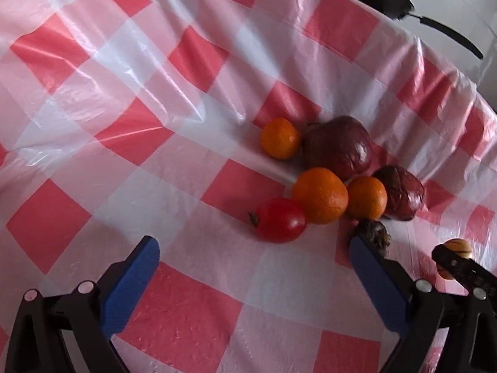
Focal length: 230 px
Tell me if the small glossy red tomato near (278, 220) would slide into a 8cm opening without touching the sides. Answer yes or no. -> Yes
